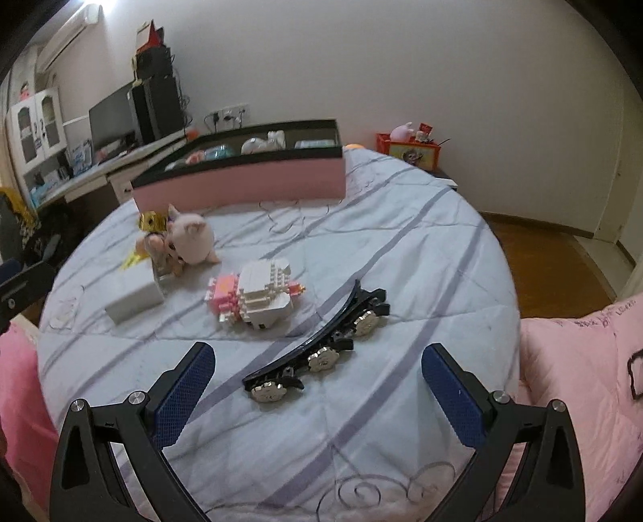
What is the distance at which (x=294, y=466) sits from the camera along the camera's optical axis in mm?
80

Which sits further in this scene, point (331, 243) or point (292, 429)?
point (331, 243)

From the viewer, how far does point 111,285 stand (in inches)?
5.69

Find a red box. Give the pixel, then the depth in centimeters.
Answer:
(408, 151), 108.9 centimeters

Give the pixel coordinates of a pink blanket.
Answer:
(583,361)

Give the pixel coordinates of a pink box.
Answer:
[241,185]

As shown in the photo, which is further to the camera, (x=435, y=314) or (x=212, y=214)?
(x=212, y=214)

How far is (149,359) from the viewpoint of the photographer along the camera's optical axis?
0.119m

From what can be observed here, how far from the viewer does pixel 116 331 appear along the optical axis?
13.5cm

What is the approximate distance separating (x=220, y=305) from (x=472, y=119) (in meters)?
1.682

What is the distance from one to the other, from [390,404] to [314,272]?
0.330 ft

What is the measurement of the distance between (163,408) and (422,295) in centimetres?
14.6

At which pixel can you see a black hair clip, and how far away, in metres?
[322,349], 0.112 metres

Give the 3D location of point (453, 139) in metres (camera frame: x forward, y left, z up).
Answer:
(1.184, -0.838, 0.829)

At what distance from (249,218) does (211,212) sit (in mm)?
60

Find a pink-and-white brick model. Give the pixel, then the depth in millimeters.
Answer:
(257, 295), 130 millimeters

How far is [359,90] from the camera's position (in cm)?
105.6

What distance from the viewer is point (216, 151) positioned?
0.947ft

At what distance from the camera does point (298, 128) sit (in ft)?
1.308

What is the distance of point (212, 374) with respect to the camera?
4.15 inches

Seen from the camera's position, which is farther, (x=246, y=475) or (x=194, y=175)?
(x=194, y=175)

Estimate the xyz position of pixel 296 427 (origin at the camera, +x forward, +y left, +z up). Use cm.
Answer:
(9.3, 0.8, -6.6)
